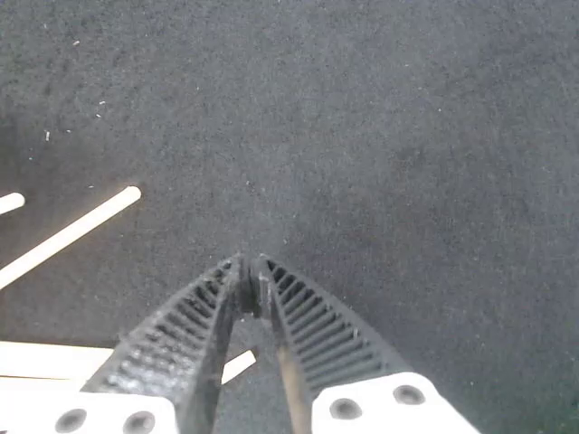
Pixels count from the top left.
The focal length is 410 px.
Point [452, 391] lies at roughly 14.5 cm from the camera.
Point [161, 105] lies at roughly 16.8 cm from the camera.
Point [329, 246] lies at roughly 15.6 cm from the camera.
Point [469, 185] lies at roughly 15.7 cm from the camera.
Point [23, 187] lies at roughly 16.5 cm from the camera.
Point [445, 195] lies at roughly 15.6 cm from the camera.
